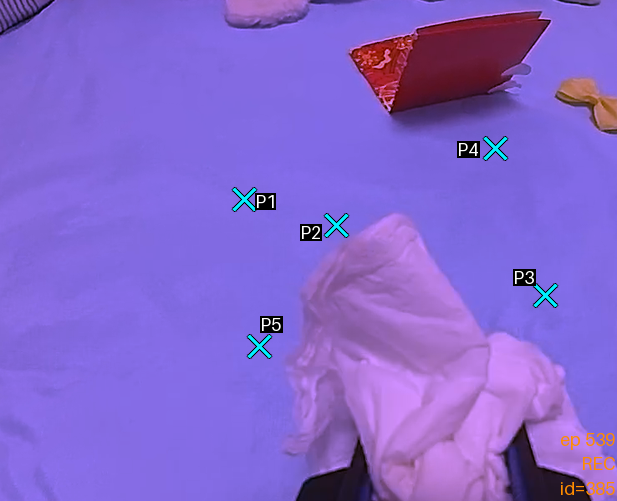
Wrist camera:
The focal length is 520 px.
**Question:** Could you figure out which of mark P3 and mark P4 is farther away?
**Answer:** mark P4

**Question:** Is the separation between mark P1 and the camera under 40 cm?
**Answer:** yes

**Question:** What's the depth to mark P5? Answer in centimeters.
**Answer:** 24.3 cm

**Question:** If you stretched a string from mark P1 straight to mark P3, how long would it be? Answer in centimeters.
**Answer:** 17.6 cm

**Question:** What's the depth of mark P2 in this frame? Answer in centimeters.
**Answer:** 27.9 cm

